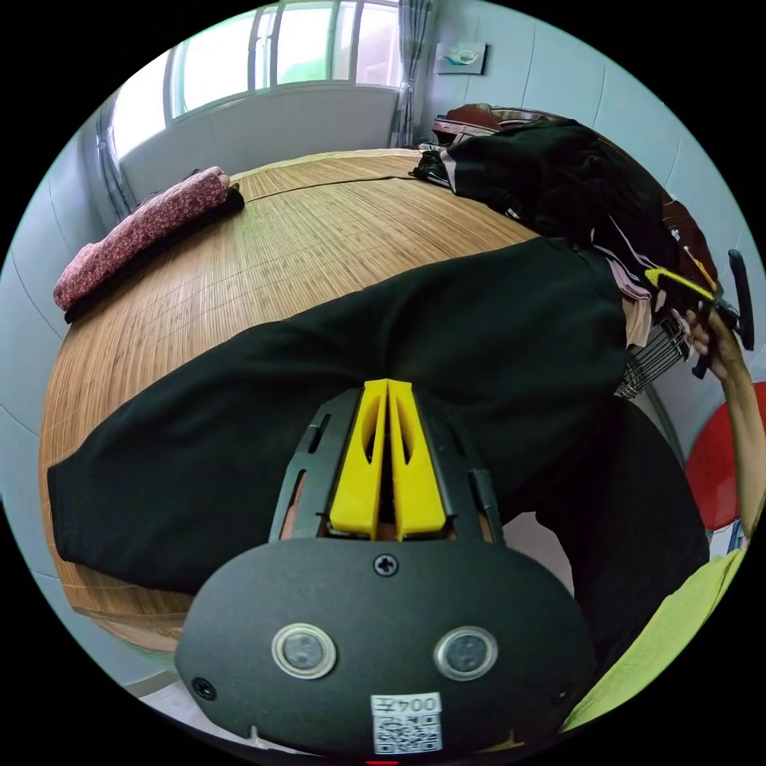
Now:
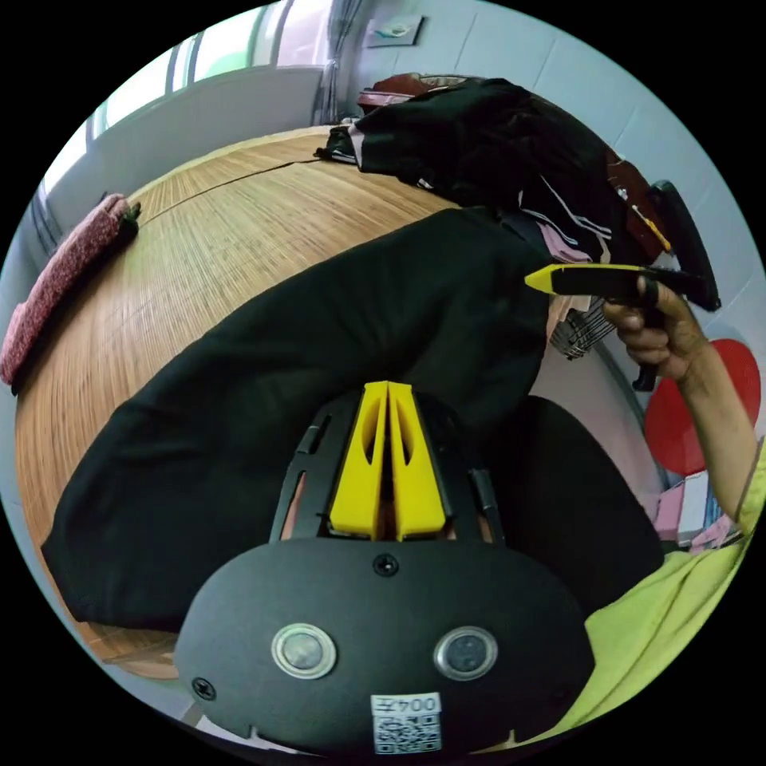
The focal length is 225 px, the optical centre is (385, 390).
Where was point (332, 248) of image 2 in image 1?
[455, 252]
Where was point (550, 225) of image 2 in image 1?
[617, 261]
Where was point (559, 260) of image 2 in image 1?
[627, 294]
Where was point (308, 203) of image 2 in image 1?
[422, 214]
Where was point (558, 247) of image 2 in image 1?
[624, 282]
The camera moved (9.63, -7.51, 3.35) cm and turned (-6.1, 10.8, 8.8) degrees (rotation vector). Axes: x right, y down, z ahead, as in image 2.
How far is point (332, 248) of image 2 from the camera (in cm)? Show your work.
Same point in image 1: (455, 252)
Lens distortion: too large to triangulate
Depth ≈ 28.8 cm
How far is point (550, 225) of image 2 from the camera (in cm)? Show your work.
Same point in image 1: (617, 261)
Lens distortion: too large to triangulate
Depth ≈ 42.4 cm
